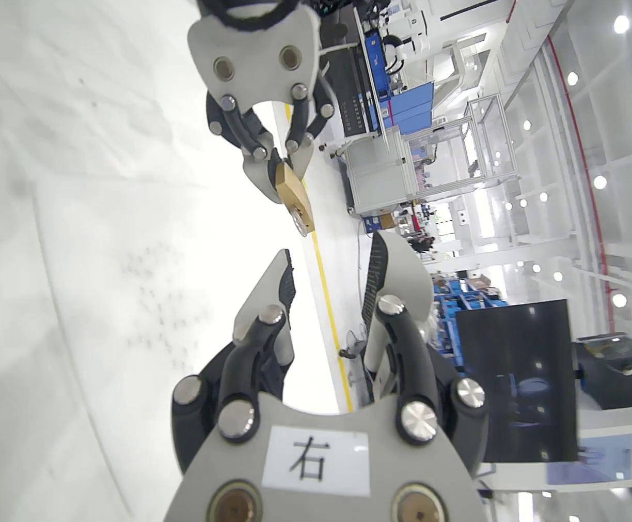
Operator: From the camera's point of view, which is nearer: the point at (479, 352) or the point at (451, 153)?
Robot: the point at (479, 352)
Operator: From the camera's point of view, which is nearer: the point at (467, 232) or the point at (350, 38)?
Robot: the point at (350, 38)
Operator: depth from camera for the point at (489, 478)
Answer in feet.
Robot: about 7.9 feet
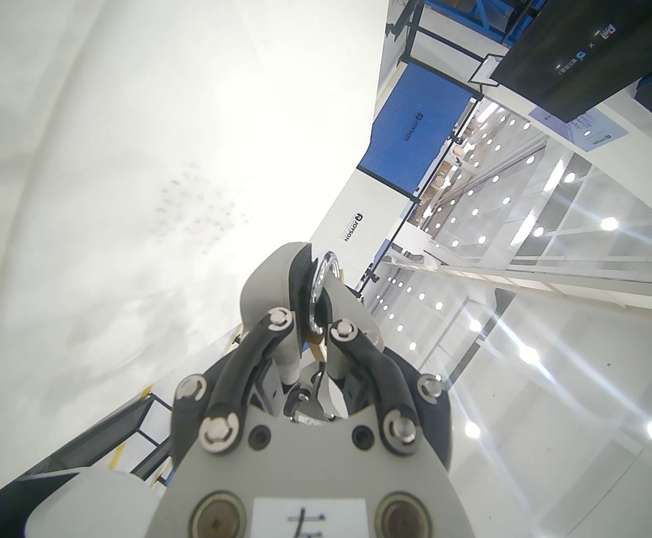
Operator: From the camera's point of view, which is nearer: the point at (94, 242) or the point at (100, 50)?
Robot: the point at (100, 50)
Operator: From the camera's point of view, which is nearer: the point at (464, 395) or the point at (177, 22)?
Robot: the point at (177, 22)
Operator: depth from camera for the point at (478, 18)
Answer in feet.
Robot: about 6.6 feet
